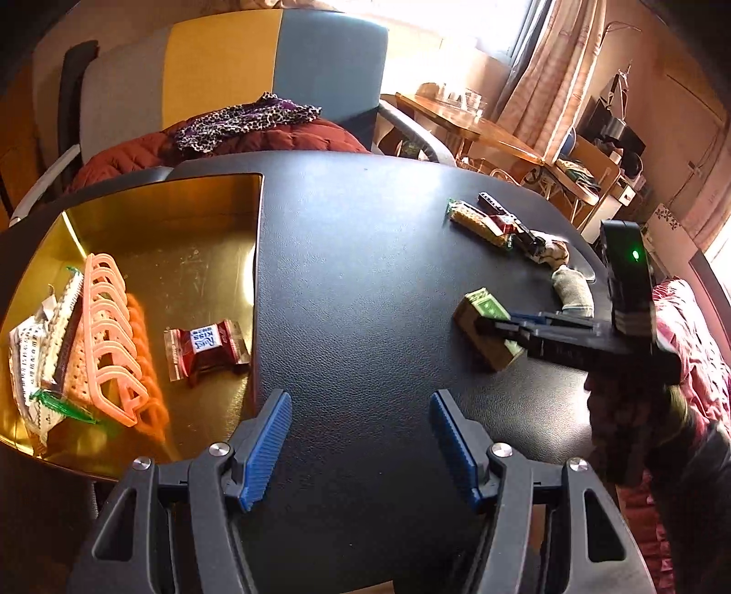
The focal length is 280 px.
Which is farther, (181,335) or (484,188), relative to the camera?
(484,188)

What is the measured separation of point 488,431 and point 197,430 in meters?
0.221

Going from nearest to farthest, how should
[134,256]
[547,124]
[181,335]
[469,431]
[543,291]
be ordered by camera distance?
[469,431], [181,335], [134,256], [543,291], [547,124]

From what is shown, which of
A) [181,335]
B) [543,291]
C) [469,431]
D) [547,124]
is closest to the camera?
[469,431]

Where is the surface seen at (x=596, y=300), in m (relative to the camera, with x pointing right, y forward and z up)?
(0.426, 0.371, 0.034)

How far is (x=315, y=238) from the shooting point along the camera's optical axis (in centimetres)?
28.8

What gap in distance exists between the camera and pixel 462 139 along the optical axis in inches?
29.85

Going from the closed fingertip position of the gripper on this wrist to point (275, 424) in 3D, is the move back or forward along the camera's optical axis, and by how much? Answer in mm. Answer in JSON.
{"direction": "back", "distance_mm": 34}

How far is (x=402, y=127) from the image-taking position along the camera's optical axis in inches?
27.18

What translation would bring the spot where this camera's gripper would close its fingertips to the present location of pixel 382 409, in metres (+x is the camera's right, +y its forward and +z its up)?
(0.017, 0.067, -0.031)

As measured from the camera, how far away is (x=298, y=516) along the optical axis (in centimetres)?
14.3

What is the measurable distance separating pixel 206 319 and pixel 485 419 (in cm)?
24.4

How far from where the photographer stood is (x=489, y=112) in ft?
3.620

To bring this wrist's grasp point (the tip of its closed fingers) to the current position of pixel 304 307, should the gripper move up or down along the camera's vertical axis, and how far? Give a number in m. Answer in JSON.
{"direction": "up", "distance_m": 0.045}

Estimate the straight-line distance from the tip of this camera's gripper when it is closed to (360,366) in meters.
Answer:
0.084

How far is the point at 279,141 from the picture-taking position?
0.496 m

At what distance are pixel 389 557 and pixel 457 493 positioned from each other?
0.224 ft

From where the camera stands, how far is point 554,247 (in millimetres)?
348

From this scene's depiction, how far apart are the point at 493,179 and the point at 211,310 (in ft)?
2.056

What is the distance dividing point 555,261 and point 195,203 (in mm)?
499

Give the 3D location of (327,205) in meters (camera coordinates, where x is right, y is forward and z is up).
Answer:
(-0.039, 0.328, 0.142)

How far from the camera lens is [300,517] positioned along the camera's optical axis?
143 millimetres

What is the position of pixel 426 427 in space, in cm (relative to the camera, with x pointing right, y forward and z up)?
(5.0, 19.5, -8.1)

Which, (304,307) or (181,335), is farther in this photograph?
(304,307)

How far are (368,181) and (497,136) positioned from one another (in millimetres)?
848

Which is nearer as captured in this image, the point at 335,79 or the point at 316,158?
the point at 316,158

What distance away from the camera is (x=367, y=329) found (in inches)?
9.26
